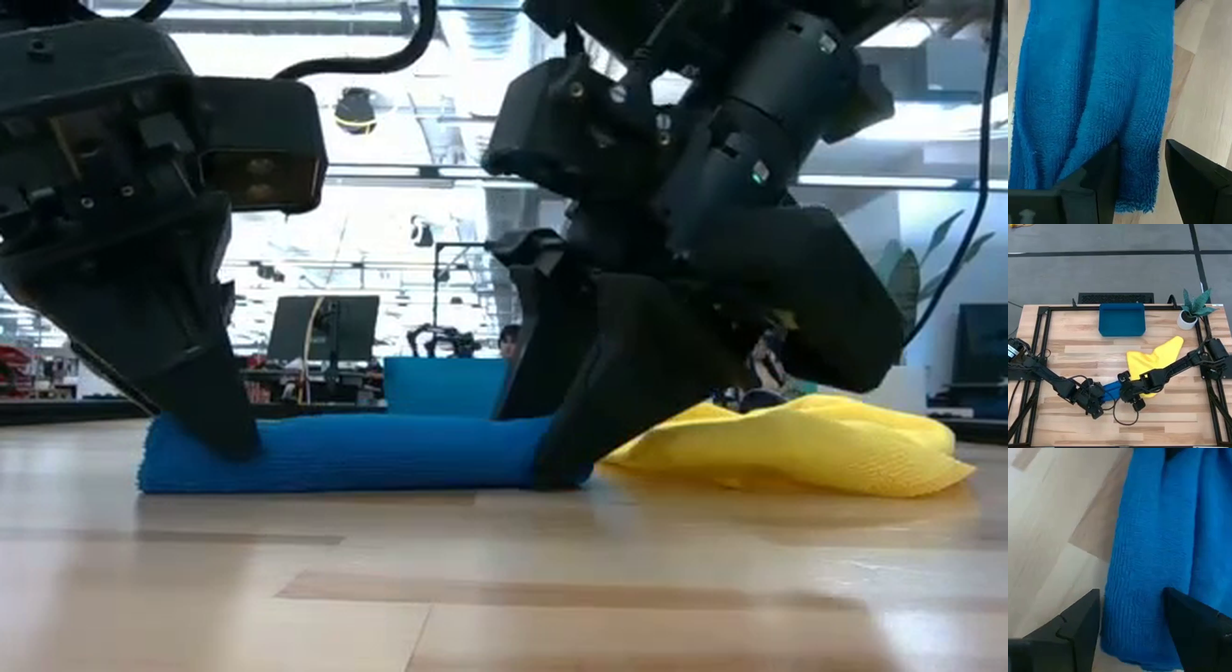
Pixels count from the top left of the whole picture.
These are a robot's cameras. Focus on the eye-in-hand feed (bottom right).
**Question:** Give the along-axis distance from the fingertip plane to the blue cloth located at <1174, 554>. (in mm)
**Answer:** roughly 10 mm

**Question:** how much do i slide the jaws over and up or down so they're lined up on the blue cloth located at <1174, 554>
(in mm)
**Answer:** 23 mm right and 19 mm up

